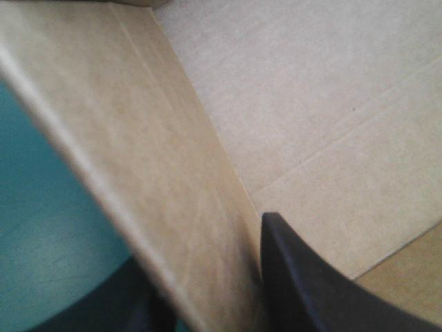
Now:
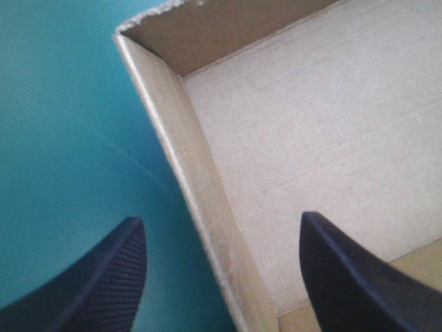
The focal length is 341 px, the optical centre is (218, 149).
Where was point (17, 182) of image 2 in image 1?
out of view
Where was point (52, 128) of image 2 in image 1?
out of view
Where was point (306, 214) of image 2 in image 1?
on the gripper
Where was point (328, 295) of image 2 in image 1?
on the gripper
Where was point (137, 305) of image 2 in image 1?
on the gripper
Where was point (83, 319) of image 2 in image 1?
on the gripper
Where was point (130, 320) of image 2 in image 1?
on the gripper
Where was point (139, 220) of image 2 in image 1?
on the gripper
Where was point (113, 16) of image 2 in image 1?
out of view
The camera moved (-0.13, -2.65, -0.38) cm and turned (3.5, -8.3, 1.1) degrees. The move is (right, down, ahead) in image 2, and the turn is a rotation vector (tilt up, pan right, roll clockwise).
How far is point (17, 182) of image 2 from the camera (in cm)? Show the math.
Same point in image 1: out of view, so can't triangulate
Estimated depth: about 25.6 cm
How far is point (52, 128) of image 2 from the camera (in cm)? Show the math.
Same point in image 1: out of view, so can't triangulate
Estimated depth: about 25.5 cm
